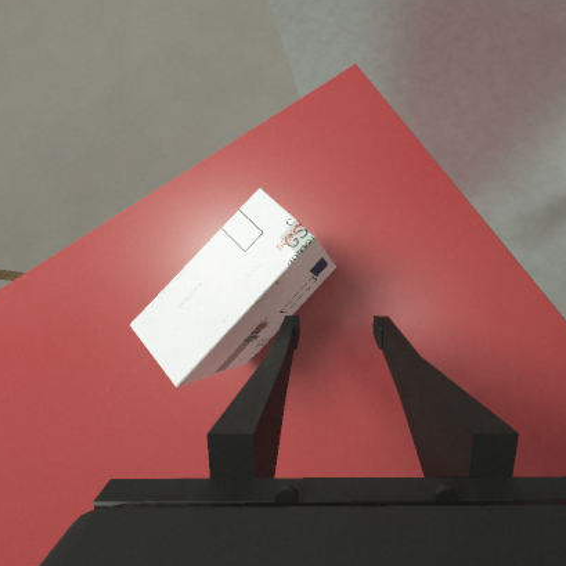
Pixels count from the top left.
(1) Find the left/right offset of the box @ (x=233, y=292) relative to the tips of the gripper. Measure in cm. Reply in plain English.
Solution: The TCP must translate sideways to align with the box @ (x=233, y=292), by 6.2 centimeters to the left.
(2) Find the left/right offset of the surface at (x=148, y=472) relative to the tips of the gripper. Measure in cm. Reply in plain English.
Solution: The TCP must translate sideways to align with the surface at (x=148, y=472), by 16.2 centimeters to the left.
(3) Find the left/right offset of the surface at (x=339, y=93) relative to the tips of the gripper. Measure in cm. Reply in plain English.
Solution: The TCP must translate sideways to align with the surface at (x=339, y=93), by 1.0 centimeters to the right.
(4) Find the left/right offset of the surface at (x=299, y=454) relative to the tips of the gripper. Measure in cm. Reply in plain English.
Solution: The TCP must translate sideways to align with the surface at (x=299, y=454), by 2.8 centimeters to the left.
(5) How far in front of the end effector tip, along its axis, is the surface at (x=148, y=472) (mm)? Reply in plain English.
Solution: The approach-axis offset between the TCP and the surface at (x=148, y=472) is 46 millimeters.
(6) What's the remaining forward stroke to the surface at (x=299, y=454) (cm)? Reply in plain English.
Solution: Moving straight along its axis, the tool tip reaches the level of the surface at (x=299, y=454) after 3.3 centimeters.
